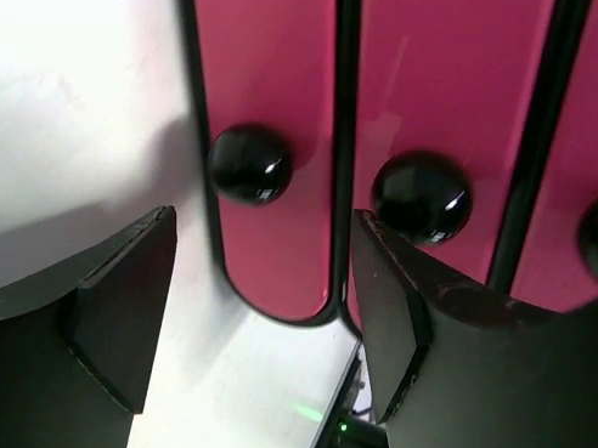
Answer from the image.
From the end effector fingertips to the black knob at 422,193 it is two inches.
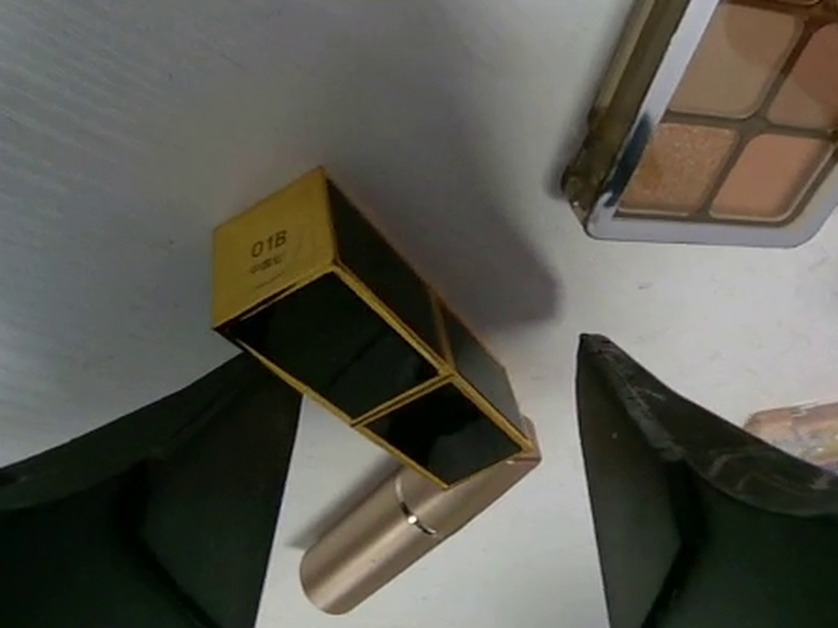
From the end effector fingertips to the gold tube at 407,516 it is two inches.
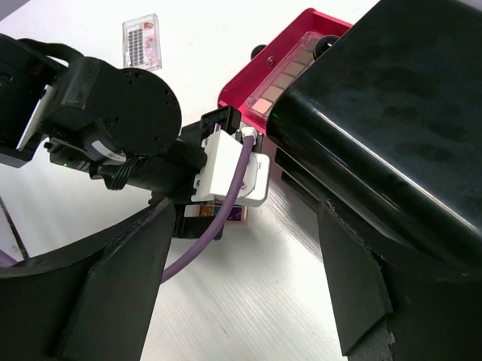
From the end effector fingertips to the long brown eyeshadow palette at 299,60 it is eleven inches.
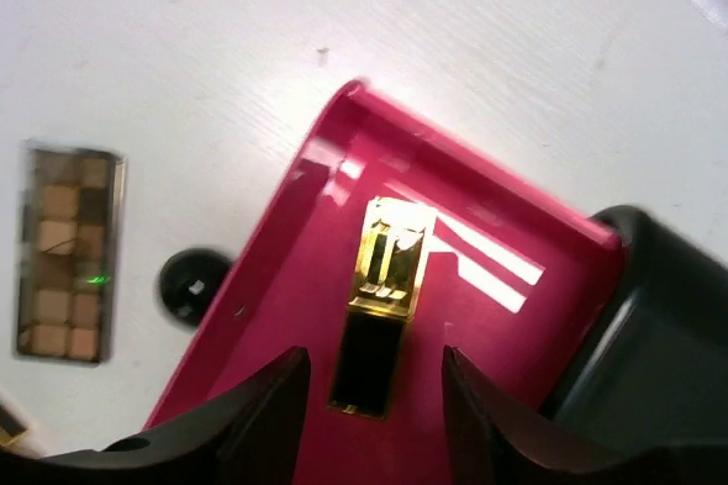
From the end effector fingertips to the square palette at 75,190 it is nine inches.
